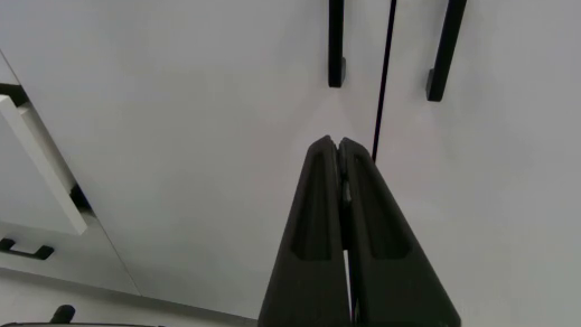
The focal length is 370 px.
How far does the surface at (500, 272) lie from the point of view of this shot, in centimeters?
Its depth is about 41.3 centimeters.

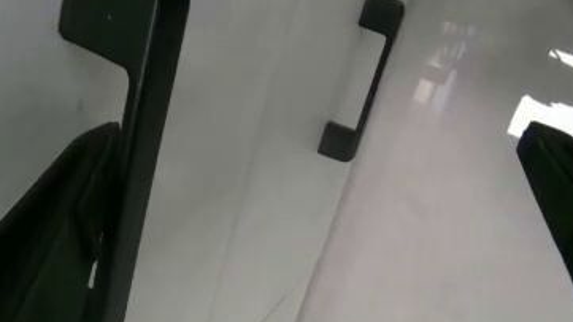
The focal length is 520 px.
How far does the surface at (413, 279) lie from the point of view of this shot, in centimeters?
Its depth is about 53.2 centimeters.

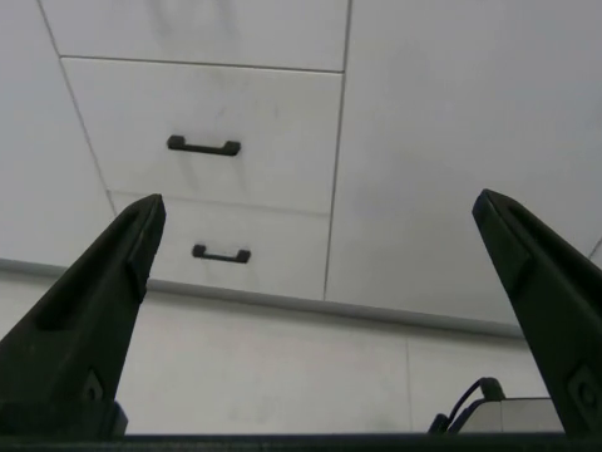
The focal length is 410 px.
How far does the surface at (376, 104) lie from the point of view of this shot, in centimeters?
Its depth is about 51.0 centimeters.

